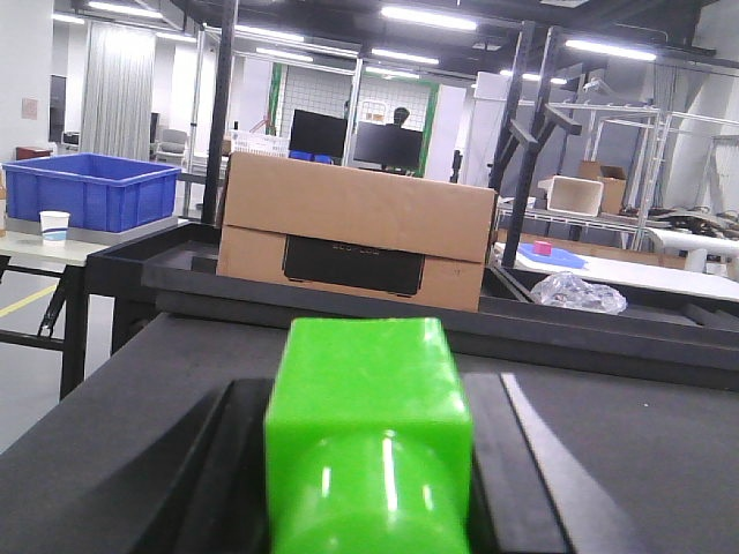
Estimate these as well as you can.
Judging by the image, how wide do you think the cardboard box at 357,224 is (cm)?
approximately 21.1 cm
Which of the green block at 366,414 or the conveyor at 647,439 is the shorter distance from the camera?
the green block
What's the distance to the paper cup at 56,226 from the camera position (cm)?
approximately 139.2 cm
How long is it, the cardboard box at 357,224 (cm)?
approximately 45.5 cm
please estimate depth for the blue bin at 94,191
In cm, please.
approximately 145.4 cm
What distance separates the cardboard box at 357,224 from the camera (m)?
approximately 0.972 m
